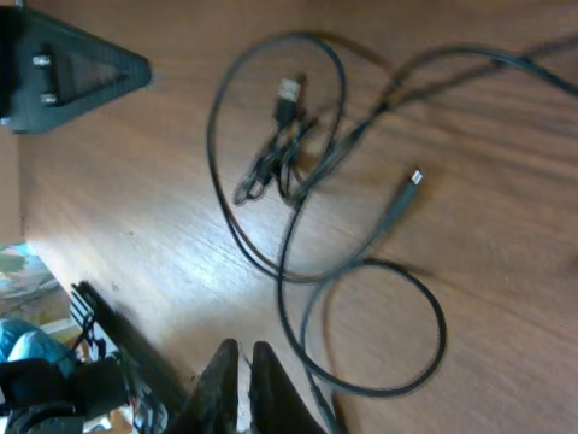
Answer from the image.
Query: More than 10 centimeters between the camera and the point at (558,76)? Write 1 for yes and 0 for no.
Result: 1
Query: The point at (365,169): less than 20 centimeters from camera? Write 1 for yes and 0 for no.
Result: 0
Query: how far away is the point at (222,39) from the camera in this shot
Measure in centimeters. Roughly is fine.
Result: 33
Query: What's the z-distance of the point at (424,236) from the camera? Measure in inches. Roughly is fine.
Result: 9
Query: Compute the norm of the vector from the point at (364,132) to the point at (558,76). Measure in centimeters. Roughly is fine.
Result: 10
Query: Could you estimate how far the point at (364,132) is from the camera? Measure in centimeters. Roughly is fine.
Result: 25
